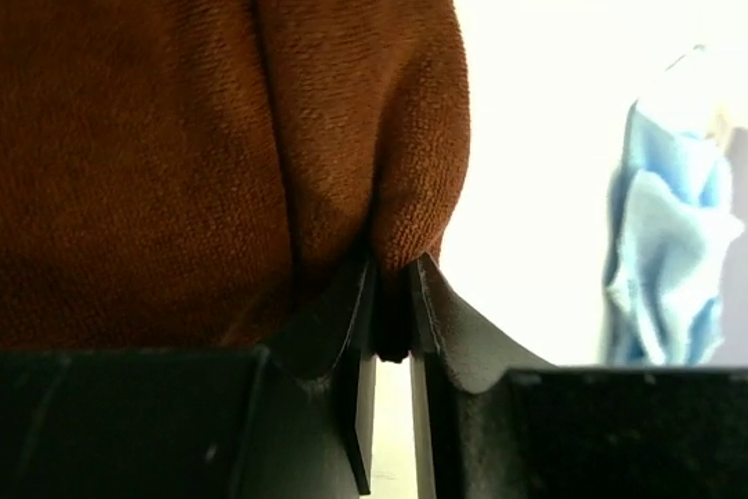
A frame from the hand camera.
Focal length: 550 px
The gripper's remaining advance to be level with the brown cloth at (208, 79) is 1.1 centimetres.
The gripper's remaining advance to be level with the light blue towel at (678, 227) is 11.2 centimetres.
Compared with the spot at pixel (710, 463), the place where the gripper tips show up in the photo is higher.
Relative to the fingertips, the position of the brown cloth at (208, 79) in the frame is higher.
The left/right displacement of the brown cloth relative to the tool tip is 3.9 centimetres to the left.
